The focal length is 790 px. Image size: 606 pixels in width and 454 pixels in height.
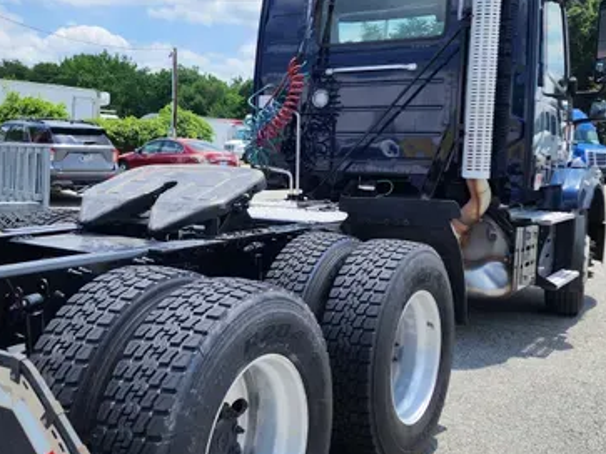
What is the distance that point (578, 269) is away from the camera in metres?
7.03

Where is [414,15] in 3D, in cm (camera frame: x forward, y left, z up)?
(617, -85, 163)

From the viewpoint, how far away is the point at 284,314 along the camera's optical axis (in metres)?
2.63

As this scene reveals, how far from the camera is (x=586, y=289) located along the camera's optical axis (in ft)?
28.9

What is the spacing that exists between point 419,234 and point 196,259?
2085 mm

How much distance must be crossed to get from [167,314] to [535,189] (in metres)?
4.38

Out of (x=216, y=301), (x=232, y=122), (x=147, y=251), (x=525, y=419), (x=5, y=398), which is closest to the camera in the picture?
(x=5, y=398)

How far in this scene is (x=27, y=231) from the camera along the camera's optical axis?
369cm

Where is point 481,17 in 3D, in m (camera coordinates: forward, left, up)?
(5.41, -1.19, 1.41)

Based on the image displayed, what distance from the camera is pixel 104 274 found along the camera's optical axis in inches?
107

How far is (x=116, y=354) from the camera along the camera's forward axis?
90.5 inches

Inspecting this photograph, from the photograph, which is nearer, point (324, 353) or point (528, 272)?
point (324, 353)

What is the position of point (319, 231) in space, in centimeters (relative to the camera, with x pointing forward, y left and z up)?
(421, -8, -2)

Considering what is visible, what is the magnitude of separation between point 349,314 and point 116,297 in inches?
51.8

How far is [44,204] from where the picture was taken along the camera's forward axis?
1153cm

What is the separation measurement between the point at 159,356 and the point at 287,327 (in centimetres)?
54

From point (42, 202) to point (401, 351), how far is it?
8.76 metres

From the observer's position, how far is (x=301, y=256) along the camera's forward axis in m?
3.78

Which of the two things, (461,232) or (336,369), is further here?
(461,232)

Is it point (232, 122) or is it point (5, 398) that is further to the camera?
point (232, 122)

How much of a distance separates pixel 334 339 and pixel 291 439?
73cm

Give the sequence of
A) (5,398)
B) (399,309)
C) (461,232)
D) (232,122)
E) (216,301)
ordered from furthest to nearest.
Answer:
1. (232,122)
2. (461,232)
3. (399,309)
4. (216,301)
5. (5,398)

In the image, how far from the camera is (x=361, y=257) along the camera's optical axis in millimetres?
3794
